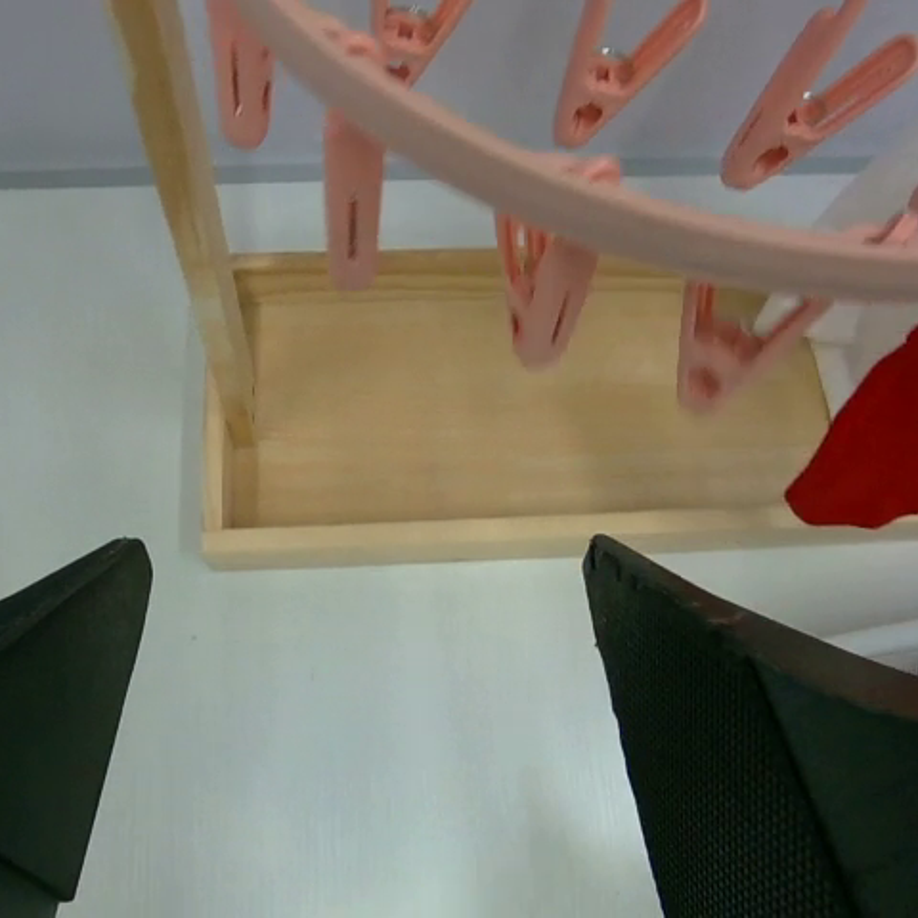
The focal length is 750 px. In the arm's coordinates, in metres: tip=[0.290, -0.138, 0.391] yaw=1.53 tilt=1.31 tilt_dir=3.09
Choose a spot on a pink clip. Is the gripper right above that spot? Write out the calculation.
Pink clip: pixel (601, 81)
Where the gripper would land: (336, 730)
Offset right in the picture ≈ 0.078 m
Offset up in the picture ≈ 0.164 m
Picture right, in the arm's axes = (cos(yaw), sin(yaw)) = (cos(1.53), sin(1.53)) = (0.041, 0.999)
Picture up, in the arm's axes = (-sin(yaw), cos(yaw)) = (-0.999, 0.041)
Move = offset right × picture right + offset up × picture up = 0.078 × (0.041, 0.999) + 0.164 × (-0.999, 0.041) = (-0.161, 0.085) m
Target = tip + move = (0.290, -0.138) + (-0.161, 0.085) = (0.129, -0.053) m
Length of the move = √((-0.161)² + 0.085²) = 0.182 m
Lined up (within 0.02 m)? 0.182 ≥ 0.02, so no
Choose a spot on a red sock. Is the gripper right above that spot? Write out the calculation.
Red sock: pixel (882, 467)
Where the gripper would land: (336, 730)
Offset right in the picture ≈ 0.277 m
Offset up in the picture ≈ 0.111 m
Picture right, in the arm's axes = (cos(yaw), sin(yaw)) = (cos(1.53), sin(1.53)) = (0.041, 0.999)
Picture up, in the arm's axes = (-sin(yaw), cos(yaw)) = (-0.999, 0.041)
Move = offset right × picture right + offset up × picture up = 0.277 × (0.041, 0.999) + 0.111 × (-0.999, 0.041) = (-0.100, 0.281) m
Target = tip + move = (0.290, -0.138) + (-0.100, 0.281) = (0.190, 0.143) m
Length of the move = √((-0.100)² + 0.281²) = 0.298 m
Lined up (within 0.02 m)? 0.298 ≥ 0.02, so no
